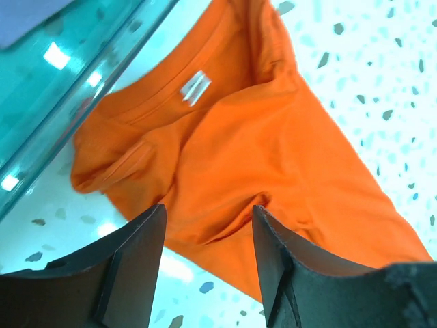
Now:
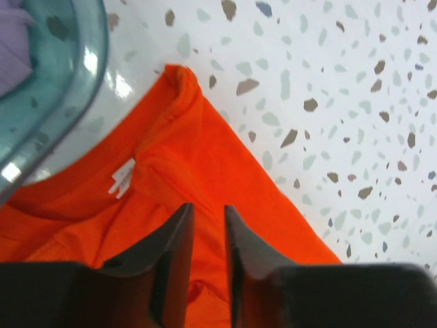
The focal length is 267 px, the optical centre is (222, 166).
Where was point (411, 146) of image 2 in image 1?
[421, 71]
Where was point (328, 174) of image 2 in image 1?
[357, 96]
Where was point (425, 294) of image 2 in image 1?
on the gripper
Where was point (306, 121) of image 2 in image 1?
[336, 44]
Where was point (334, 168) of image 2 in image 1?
[361, 90]
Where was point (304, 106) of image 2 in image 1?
[334, 29]
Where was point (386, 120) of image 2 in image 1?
[401, 46]
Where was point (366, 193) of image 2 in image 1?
[388, 115]
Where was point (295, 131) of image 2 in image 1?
[328, 53]
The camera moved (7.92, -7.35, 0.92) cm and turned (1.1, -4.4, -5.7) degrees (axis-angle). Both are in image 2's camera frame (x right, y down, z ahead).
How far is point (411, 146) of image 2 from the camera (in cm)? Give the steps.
In image 1: (421, 71)
Lens distortion: small
Without the rotation = (421, 71) rotated by (-1.1, 4.4, 5.7) degrees = (462, 93)
Parallax in y = 93 − 146 = -53 px
Pixels from centre = 93 − 166 = -73 px
Depth = (focal length × move down − pixels from centre × move ahead) / parallax = (267 × (-7.35) − (-73) × 0.92) / (-53) = (-1962.45 − (-67.16)) / (-53) = -1895.29 / (-53) = 35.8 cm
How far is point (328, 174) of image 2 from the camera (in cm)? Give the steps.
In image 1: (357, 96)
Lens distortion: small
Without the rotation = (357, 96) rotated by (-1.1, 4.4, 5.7) degrees = (390, 114)
Parallax in x = 390 − 328 = 62 px
Pixels from centre = 390 − 222 = 168 px
Depth = (focal length × move right − pixels from centre × move ahead) / parallax = (267 × 7.92 − 168 × 0.92) / 62 = (2114.64 − 154.56) / 62 = 1960.08 / 62 = 31.6 cm
